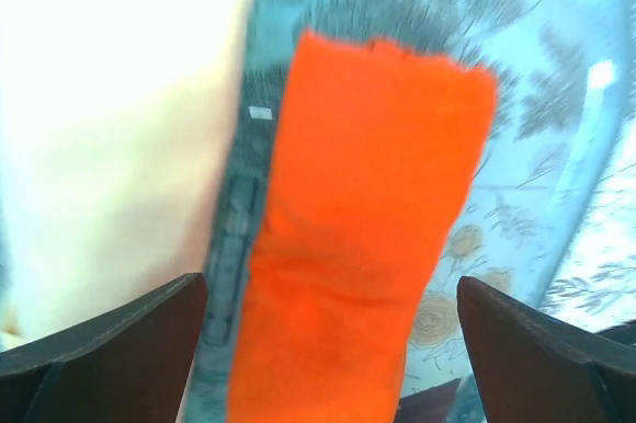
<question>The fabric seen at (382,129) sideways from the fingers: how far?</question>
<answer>1.9 cm right</answer>
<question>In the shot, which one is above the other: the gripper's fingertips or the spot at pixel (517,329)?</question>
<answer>the gripper's fingertips</answer>
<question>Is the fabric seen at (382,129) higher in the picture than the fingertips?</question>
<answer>yes</answer>
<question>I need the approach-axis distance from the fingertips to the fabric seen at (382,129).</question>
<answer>4.9 cm</answer>
